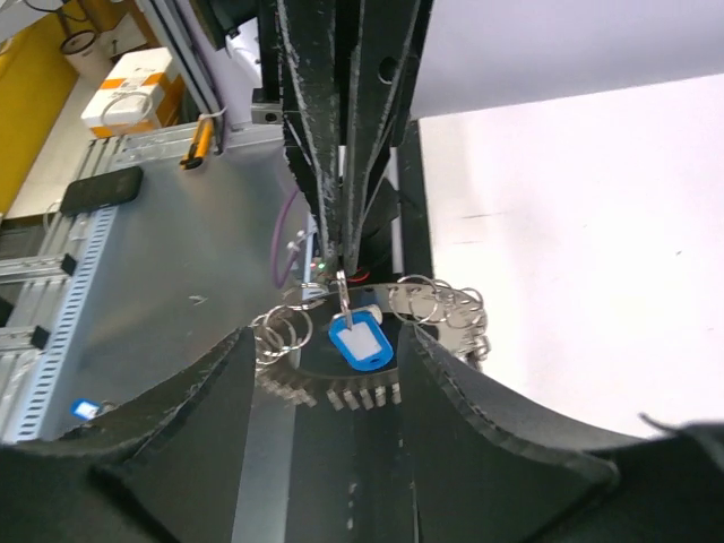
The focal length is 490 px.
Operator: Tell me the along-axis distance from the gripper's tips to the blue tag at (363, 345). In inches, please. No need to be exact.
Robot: 1 in
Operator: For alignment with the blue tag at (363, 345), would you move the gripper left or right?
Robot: right
